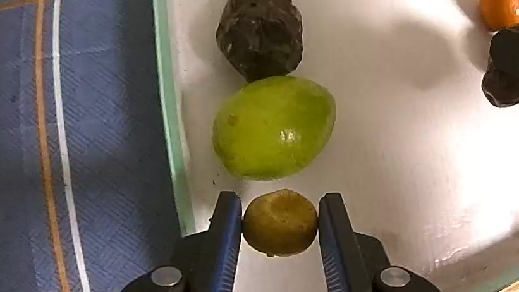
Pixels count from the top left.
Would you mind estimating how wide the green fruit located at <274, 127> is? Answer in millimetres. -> 45 mm.
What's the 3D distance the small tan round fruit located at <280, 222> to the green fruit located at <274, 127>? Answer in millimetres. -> 37 mm.
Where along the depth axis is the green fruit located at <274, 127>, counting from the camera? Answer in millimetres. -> 136 mm.
